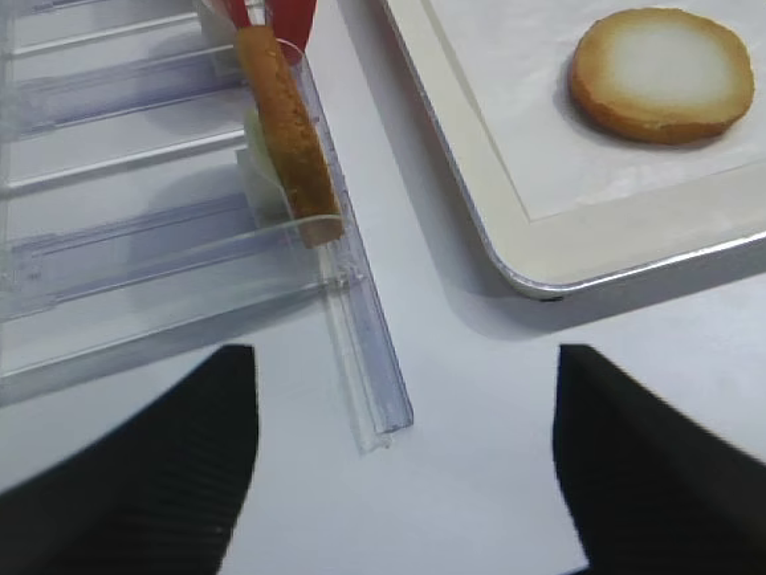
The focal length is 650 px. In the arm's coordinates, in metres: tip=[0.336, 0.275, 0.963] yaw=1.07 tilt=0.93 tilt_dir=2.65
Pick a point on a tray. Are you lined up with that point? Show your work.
Tray: at (586, 247)
Spot straight below the gripper: (406, 524)
Offset right in the image: about 0.089 m
Offset up in the image: about 0.123 m
Image right, in the arm's axes = (cos(yaw), sin(yaw)) = (cos(1.07), sin(1.07)) = (0.480, 0.877)
Image up, in the arm's axes = (-sin(yaw), cos(yaw)) = (-0.877, 0.480)
Move = offset right * image right + offset up * image up = 0.089 * (0.480, 0.877) + 0.123 * (-0.877, 0.480) = (-0.065, 0.137) m
Target = tip + move = (0.336, 0.275) + (-0.065, 0.137) = (0.271, 0.412) m
Distance to move = sqrt((-0.065)^2 + 0.137^2) = 0.152 m
Lined up (within 0.02 m)? 0.152 >= 0.02, so no
